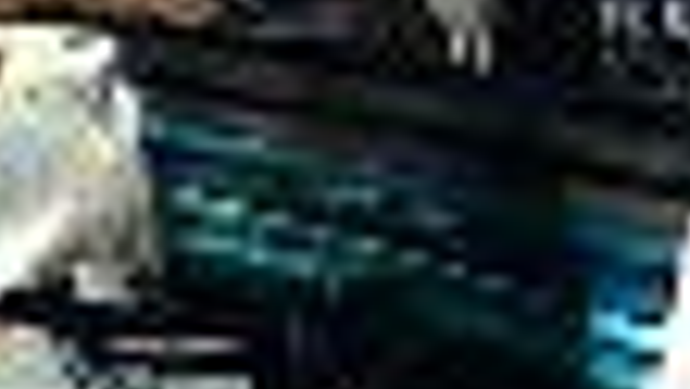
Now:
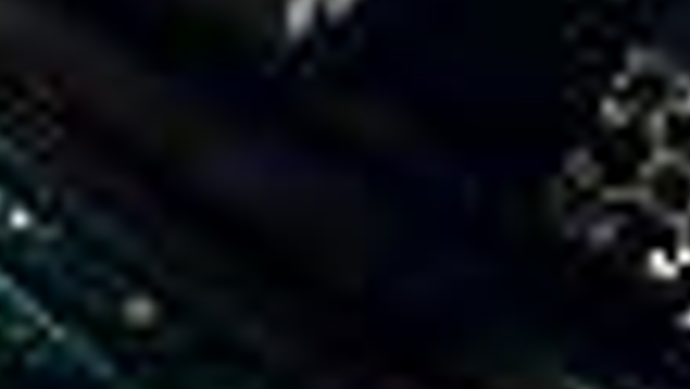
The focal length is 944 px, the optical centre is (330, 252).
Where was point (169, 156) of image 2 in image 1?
[423, 120]
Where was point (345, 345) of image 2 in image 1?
[531, 173]
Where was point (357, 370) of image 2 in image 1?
[541, 184]
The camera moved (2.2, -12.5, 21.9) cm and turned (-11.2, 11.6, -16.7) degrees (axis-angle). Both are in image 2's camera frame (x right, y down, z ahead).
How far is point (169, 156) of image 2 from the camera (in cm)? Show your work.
In image 1: (423, 120)
Lens distortion: small
Without the rotation = (423, 120) rotated by (11.2, -11.6, 16.7) degrees = (297, -67)
Shift in y = -67 - 156 = -223 px
Pixels from centre = -67 - 252 = -319 px
Depth = (focal length * move down - pixels from centre * move ahead) / shift = (944 * (-12.5) - (-319) * 21.9) / (-223) = (-11800 - (-6986.1)) / (-223) = -4813.9 / (-223) = 21.6 cm
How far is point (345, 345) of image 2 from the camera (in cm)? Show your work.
In image 1: (531, 173)
Lens distortion: small
Without the rotation = (531, 173) rotated by (11.2, -11.6, 16.7) degrees = (383, 23)
Shift in y = 23 - 345 = -322 px
Pixels from centre = 23 - 252 = -229 px
Depth = (focal length * move down - pixels from centre * move ahead) / shift = (944 * (-12.5) - (-229) * 21.9) / (-322) = (-11800 - (-5015.1)) / (-322) = -6784.9 / (-322) = 21.1 cm
